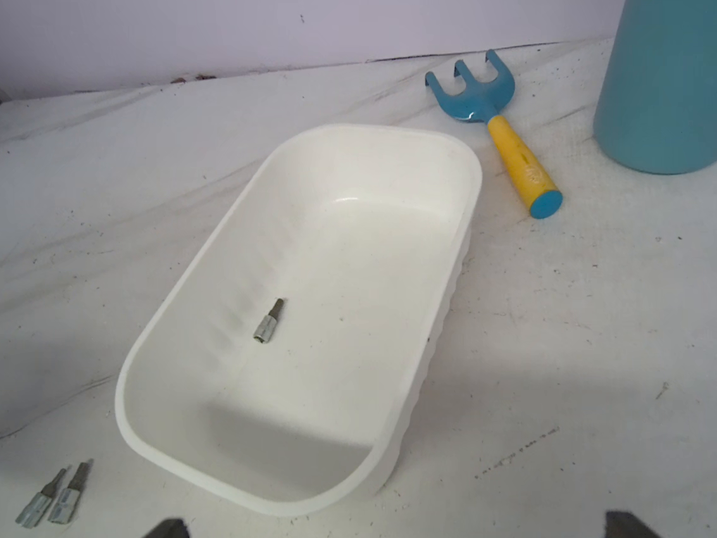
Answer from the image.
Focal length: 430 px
1. The spot at <249, 442> vs the spot at <231, 283>: is the first one nearer the camera? Answer yes or no.
Yes.
2. Depth of the spot at <226, 32> from the viewer, in centimetres?
53.3 cm.
3. Okay, the spot at <499, 81> versus the spot at <620, 345>: which one's closer to the camera?
The spot at <620, 345>.
